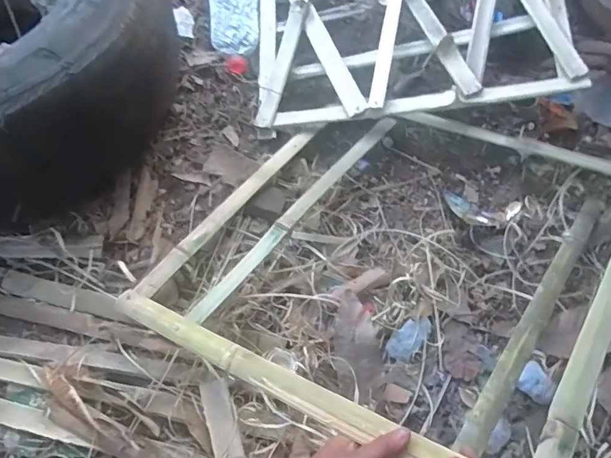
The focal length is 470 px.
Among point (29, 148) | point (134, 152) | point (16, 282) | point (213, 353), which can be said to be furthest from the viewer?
point (134, 152)

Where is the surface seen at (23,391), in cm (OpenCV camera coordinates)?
(-33.4, 19.4, 56.7)

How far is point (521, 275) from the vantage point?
2.153 feet

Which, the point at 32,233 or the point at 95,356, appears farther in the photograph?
the point at 32,233

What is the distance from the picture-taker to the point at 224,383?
552 mm

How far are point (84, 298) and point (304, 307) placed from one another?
0.287 metres

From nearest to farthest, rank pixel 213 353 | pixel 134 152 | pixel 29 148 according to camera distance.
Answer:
pixel 213 353
pixel 29 148
pixel 134 152

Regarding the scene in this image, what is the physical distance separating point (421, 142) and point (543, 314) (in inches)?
14.72

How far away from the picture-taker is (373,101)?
29.18 inches

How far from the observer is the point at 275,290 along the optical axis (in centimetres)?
61.5

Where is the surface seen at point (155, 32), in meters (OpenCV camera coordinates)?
(-0.203, -0.268, 0.682)

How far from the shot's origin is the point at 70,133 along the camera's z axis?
602mm

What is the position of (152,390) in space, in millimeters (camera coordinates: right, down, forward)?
(-181, 193, 560)

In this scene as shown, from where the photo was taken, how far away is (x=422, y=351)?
595 millimetres

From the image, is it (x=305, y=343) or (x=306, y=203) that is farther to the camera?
(x=306, y=203)

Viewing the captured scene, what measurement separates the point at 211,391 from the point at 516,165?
58.6 cm

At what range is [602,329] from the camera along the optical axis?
0.480 m

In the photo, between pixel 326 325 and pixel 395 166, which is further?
pixel 395 166

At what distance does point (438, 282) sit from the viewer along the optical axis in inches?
25.30

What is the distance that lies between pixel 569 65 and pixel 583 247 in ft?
0.896

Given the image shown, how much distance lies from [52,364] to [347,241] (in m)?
0.405

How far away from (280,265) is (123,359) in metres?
0.235

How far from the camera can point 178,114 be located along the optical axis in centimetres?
79.9
